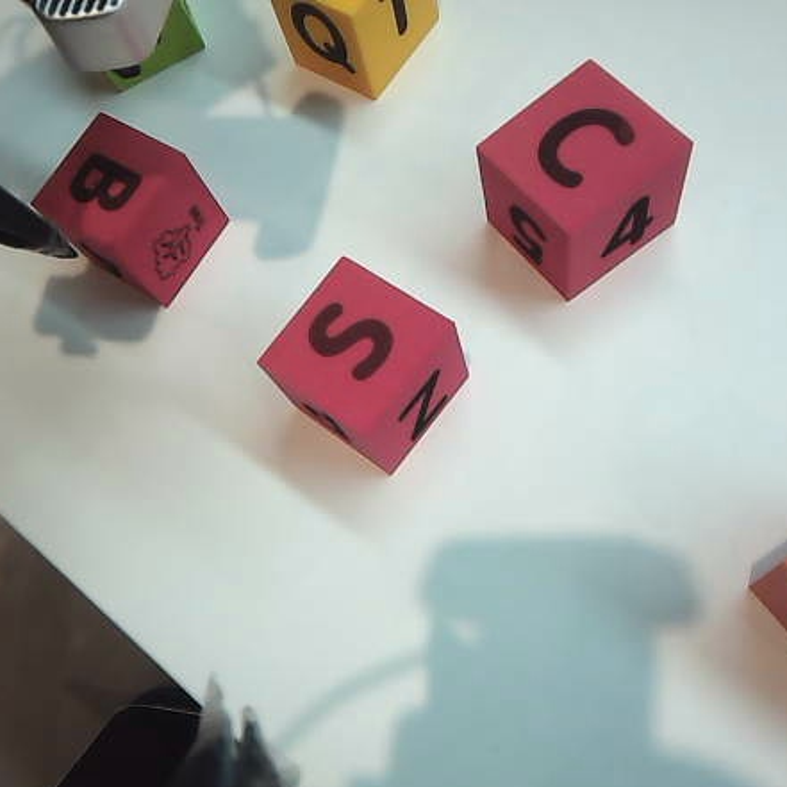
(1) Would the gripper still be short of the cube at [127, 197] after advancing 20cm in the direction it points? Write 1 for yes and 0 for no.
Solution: 1
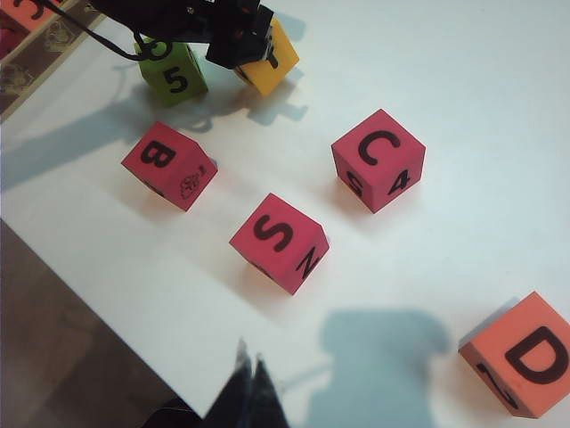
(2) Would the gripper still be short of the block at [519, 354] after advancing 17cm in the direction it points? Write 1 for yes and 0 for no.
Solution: 0
